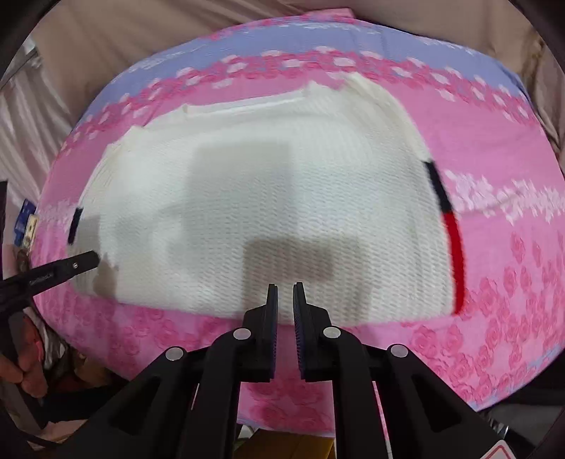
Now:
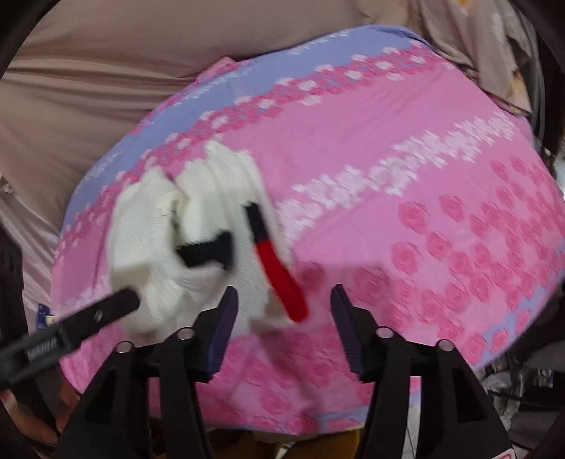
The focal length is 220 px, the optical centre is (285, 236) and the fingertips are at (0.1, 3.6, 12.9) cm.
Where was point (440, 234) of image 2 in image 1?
[528, 272]
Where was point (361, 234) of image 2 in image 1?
[490, 246]
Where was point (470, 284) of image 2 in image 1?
[532, 321]
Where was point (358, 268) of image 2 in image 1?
[484, 277]
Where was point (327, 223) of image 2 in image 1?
[473, 224]
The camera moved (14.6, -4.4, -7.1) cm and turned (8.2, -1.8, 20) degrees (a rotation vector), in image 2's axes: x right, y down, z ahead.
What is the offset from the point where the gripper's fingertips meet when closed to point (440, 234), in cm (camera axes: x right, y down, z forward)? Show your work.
In image 1: (528, 272)
Lens distortion: too large to triangulate
Estimated depth ≈ 20.4 cm
Right of the camera ≈ 17.6 cm
Down from the camera ≈ -0.2 cm
Offset = (right, down, depth) - fingertips = (17.6, -0.2, 20.4) - (0.1, 3.6, 12.9) = (17.5, -3.8, 7.5) cm
Between the fingers? no
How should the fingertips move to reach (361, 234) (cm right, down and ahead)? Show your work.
In image 1: (490, 246)
Lens distortion: too large to triangulate
Estimated depth ≈ 22.4 cm
Right of the camera ≈ 8.1 cm
Down from the camera ≈ -0.2 cm
Offset = (right, down, depth) - fingertips = (8.1, -0.2, 22.4) - (0.1, 3.6, 12.9) = (8.0, -3.8, 9.5) cm
Between the fingers? no
